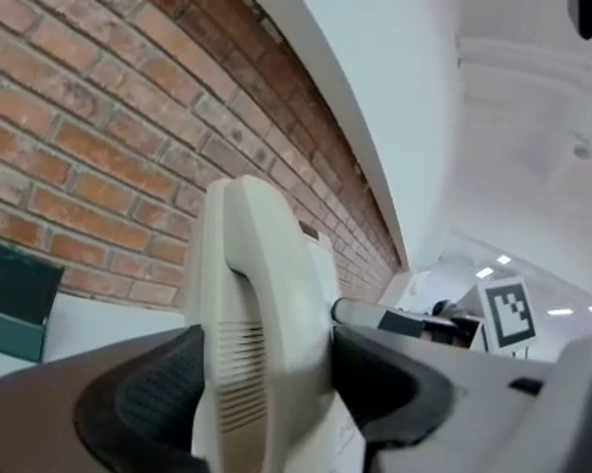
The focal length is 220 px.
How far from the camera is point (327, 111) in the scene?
620 mm

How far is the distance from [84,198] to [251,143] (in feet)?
1.215

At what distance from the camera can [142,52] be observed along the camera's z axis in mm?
238

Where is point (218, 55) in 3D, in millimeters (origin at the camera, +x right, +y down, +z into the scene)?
(-145, -360, 333)

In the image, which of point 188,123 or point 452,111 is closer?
point 188,123

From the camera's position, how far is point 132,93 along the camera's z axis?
0.261 m

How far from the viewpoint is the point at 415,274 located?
2578 millimetres

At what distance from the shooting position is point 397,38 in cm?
51.3

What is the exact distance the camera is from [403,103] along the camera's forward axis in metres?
0.690

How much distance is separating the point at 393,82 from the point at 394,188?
45.0cm

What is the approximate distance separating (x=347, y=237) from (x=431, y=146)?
2.637ft

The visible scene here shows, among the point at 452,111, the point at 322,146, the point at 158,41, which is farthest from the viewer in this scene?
the point at 452,111

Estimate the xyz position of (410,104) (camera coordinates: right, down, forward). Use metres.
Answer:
(0.472, -0.516, 0.746)

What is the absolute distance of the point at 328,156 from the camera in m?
0.716

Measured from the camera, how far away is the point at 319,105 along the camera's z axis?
0.588m

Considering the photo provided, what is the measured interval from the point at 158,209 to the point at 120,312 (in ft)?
0.789

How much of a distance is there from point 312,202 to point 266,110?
0.365 m

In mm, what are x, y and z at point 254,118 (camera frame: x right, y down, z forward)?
(-92, -274, 458)

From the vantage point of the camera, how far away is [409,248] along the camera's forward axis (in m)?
1.814

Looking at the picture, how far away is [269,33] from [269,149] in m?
0.281

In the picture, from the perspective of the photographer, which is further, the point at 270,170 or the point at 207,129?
the point at 270,170

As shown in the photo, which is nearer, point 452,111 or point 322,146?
point 322,146

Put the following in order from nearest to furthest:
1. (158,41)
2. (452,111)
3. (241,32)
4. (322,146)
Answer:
(158,41), (241,32), (322,146), (452,111)
